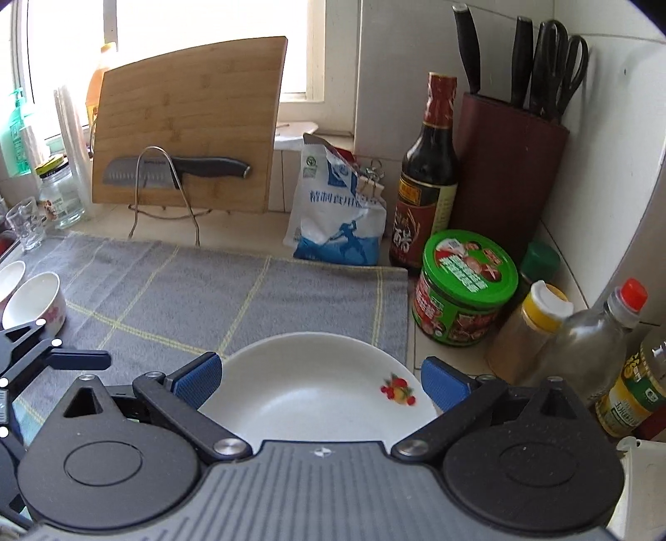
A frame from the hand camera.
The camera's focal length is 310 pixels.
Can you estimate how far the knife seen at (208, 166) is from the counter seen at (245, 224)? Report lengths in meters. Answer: I get 0.122 m.
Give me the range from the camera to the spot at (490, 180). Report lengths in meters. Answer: Approximately 0.284 m.
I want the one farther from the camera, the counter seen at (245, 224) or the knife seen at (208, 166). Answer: Probably the counter.
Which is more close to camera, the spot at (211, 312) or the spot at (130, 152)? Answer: It looks like the spot at (211, 312) is nearer.
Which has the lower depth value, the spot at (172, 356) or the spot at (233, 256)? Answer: Looks like the spot at (172, 356).
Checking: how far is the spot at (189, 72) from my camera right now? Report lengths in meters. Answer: Around 0.336 m.
